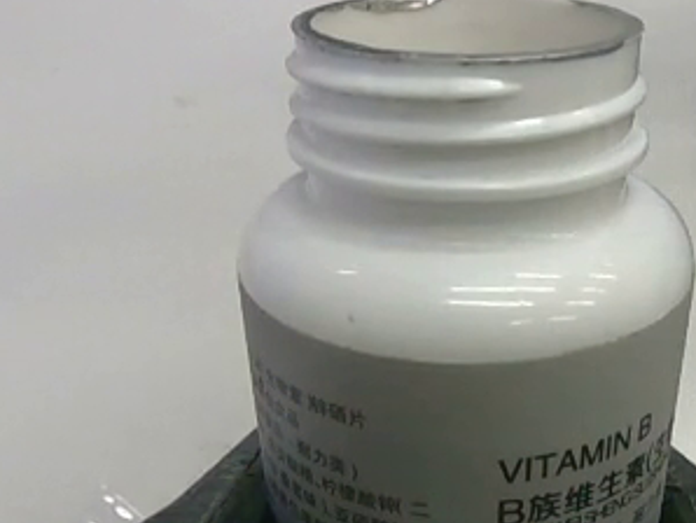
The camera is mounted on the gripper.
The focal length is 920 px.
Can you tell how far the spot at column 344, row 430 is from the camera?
3.5 inches
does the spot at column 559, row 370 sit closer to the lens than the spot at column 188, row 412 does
yes
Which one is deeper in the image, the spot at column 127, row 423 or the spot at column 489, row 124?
the spot at column 127, row 423
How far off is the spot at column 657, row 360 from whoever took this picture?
3.5 inches
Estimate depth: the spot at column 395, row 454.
3.4 inches
